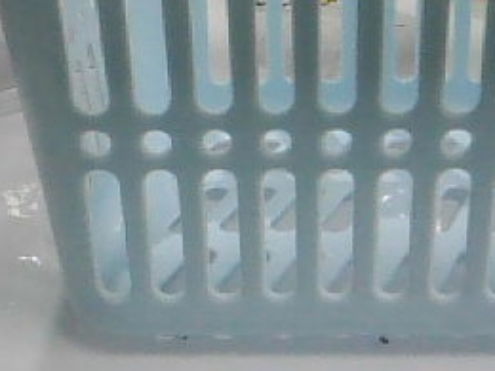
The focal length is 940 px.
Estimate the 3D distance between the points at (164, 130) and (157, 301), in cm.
7.0
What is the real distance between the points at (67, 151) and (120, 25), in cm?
5.0
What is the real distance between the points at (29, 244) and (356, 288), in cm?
16.0
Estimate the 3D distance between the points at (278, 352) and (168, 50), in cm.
12.9
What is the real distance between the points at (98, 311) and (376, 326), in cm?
9.8
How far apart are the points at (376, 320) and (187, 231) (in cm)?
7.4
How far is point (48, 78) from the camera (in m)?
0.288
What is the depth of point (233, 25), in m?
0.278
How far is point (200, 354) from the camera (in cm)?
34.0
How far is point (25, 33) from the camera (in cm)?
28.5
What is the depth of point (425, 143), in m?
0.295
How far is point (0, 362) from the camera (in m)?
0.337
